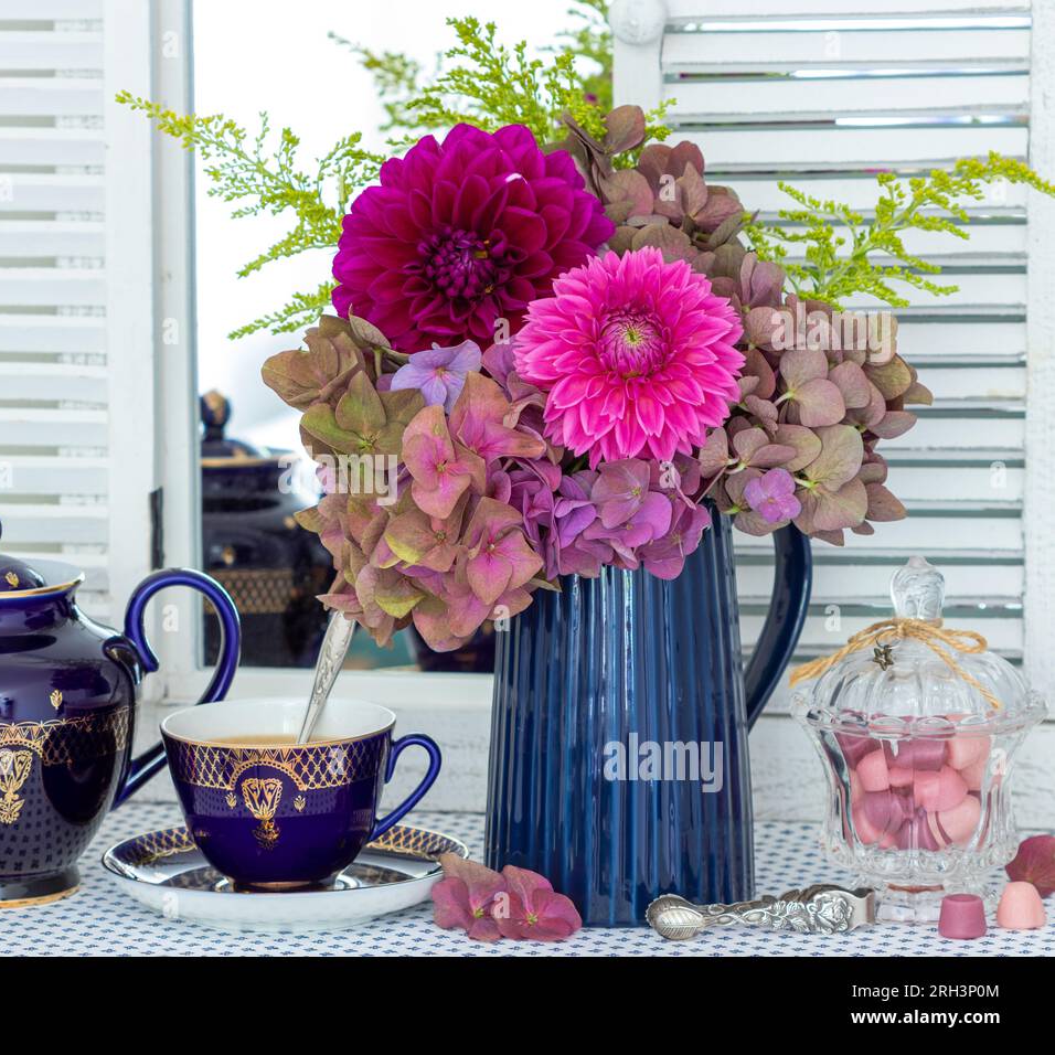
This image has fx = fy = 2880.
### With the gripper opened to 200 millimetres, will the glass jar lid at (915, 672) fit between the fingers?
yes

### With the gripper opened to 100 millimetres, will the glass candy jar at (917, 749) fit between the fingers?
yes

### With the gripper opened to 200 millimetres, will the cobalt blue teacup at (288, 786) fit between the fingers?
yes

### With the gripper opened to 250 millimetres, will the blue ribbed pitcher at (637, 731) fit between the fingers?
yes

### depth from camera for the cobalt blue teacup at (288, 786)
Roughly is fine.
1.17 metres

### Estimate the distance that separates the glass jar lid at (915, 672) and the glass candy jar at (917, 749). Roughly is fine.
0.03 metres

